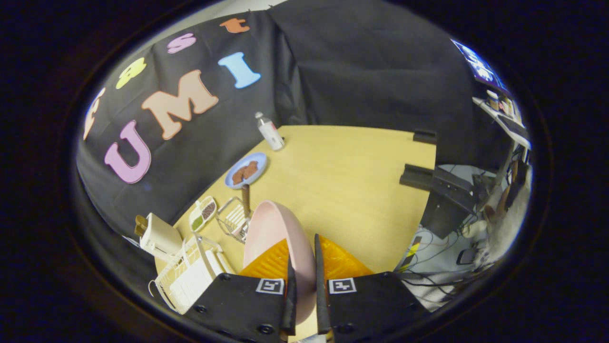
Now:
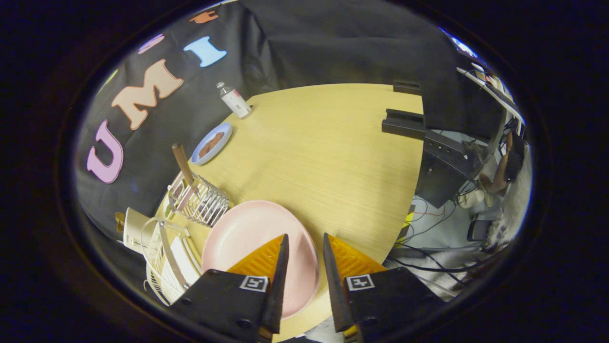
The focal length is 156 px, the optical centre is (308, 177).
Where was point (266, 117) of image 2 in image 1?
[300, 154]
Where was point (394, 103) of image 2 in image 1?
[412, 155]
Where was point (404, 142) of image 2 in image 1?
[414, 193]
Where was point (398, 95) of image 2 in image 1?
[416, 145]
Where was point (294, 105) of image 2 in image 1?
[326, 146]
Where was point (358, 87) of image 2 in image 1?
[382, 133]
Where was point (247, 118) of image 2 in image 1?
[280, 152]
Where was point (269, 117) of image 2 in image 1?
[302, 155]
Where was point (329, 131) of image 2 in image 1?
[356, 178]
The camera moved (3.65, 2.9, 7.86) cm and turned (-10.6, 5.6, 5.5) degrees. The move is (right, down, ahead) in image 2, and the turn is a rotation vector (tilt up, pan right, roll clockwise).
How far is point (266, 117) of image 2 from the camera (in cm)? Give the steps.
Same point in image 1: (300, 154)
Lens distortion: too large to triangulate
Depth ≈ 45.4 cm
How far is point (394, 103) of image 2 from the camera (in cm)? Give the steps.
Same point in image 1: (412, 155)
Lens distortion: too large to triangulate
Depth ≈ 27.5 cm
